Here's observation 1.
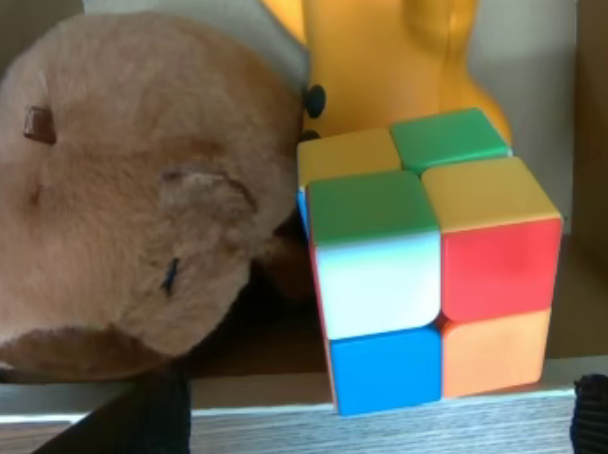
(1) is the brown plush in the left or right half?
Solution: left
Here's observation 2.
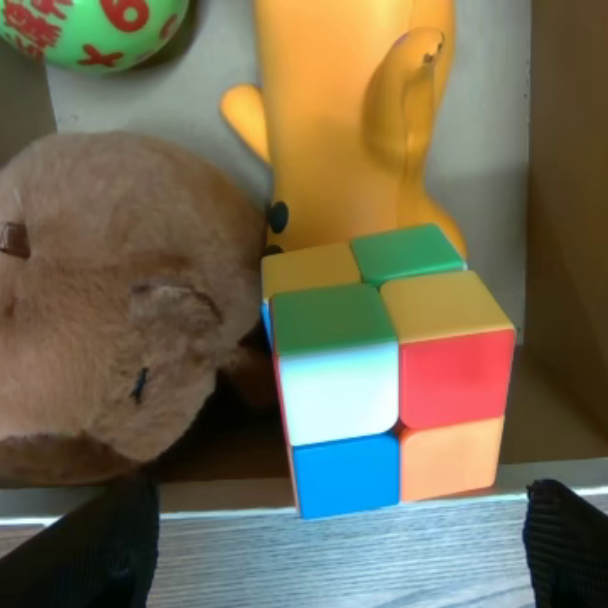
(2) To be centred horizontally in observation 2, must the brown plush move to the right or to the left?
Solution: right
